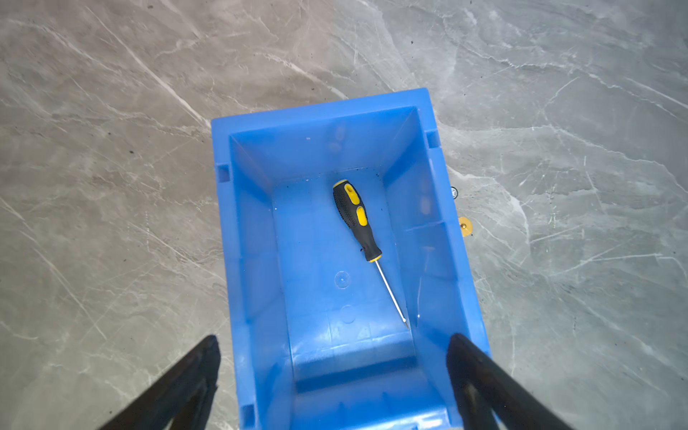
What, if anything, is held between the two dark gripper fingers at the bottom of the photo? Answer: The gripper isn't holding any separate object, though its fingers are on either side of the blue container.
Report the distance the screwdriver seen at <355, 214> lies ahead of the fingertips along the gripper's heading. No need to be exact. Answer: 0.16 m.
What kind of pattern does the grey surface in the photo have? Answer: It has a marble-like pattern with pale, irregular veins.
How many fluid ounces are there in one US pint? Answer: 16 fluid ounces
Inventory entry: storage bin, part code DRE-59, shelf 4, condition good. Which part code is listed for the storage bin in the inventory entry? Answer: The storage bin's part code is DRE-59.
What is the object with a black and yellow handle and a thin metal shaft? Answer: A screwdriver
